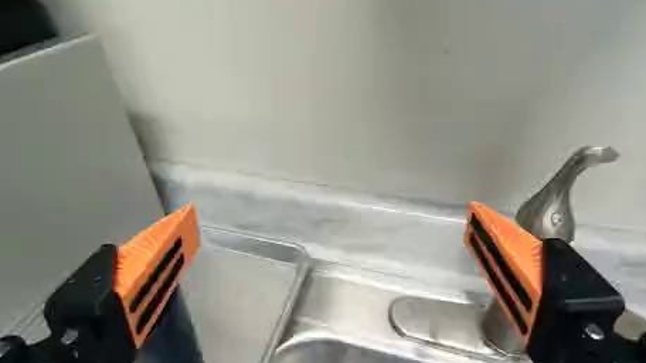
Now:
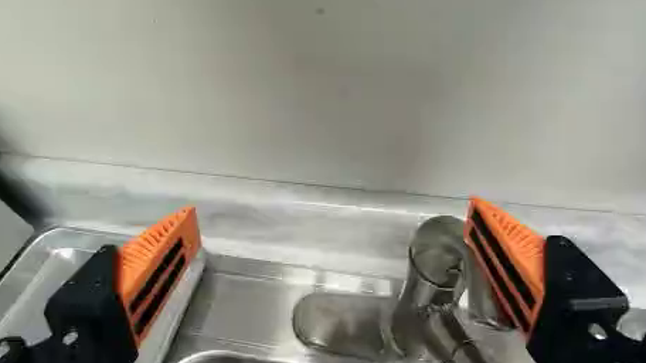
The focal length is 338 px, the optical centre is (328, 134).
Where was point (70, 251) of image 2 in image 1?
hidden
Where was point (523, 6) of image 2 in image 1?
[593, 55]
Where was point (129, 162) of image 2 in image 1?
[256, 171]
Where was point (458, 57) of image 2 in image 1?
[543, 91]
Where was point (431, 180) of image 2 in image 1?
[513, 198]
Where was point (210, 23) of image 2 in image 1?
[362, 60]
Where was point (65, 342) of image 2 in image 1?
on the gripper
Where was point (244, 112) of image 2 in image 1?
[367, 130]
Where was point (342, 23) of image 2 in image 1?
[459, 63]
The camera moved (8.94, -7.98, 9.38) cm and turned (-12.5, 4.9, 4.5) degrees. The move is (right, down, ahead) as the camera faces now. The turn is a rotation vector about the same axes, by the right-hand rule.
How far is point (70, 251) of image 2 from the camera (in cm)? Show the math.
Same point in image 1: hidden, so can't triangulate
Depth by eye ≈ 44.2 cm
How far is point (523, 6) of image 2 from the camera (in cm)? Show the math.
Same point in image 1: (593, 55)
Lens distortion: small
Corrected for the turn = (593, 55) rotated by (12.5, -4.9, -4.5) degrees = (559, -41)
Shift in y = -41 - 6 = -47 px
Pixels from centre = -41 - 134 = -175 px
Depth = (focal length × move down - pixels from centre × move ahead) / shift = (338 × (-7.98) - (-175) × 9.38) / (-47) = (-2697.24 - (-1641.5)) / (-47) = -1055.74 / (-47) = 22.5 cm
